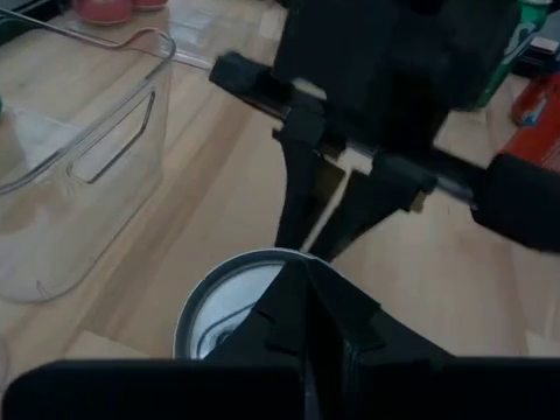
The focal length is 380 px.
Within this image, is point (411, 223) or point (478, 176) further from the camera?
point (411, 223)

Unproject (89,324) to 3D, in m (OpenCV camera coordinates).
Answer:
(-0.113, 0.068, 0.216)

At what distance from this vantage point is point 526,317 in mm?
279

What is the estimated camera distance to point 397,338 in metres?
0.063

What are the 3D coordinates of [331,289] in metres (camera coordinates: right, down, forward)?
(0.011, 0.018, 0.084)

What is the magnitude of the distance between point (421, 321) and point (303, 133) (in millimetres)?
161

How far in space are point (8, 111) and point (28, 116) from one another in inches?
0.73

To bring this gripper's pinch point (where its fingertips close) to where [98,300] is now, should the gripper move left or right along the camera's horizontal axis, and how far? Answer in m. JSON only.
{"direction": "left", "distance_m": 0.117}

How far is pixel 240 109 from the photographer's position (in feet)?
1.259

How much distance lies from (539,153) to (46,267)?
14.45 inches

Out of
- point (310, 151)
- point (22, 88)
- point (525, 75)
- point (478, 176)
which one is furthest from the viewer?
point (525, 75)

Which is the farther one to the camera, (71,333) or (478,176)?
(71,333)

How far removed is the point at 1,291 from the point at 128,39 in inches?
12.89

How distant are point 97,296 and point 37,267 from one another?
4.5 cm

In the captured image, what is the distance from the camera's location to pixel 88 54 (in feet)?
1.314

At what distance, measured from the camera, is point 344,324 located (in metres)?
0.068

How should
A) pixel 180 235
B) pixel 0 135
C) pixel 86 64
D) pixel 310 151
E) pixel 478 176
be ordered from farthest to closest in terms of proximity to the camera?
pixel 86 64, pixel 0 135, pixel 180 235, pixel 310 151, pixel 478 176

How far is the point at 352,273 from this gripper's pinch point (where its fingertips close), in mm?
175

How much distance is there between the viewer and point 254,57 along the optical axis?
17.93 inches

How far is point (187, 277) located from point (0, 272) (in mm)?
115

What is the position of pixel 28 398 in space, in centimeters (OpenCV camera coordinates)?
(-2.4, 1.8, 3.5)

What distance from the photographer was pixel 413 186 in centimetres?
16.5

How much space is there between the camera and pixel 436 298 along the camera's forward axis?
276 mm

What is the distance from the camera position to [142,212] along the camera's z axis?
0.907 ft

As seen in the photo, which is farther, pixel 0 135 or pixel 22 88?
pixel 22 88

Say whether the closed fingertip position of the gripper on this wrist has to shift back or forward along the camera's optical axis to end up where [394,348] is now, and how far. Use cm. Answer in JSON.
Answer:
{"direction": "back", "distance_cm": 5.0}

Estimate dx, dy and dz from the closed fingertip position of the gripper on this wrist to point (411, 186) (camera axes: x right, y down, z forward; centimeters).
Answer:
(5.1, -3.0, 5.5)
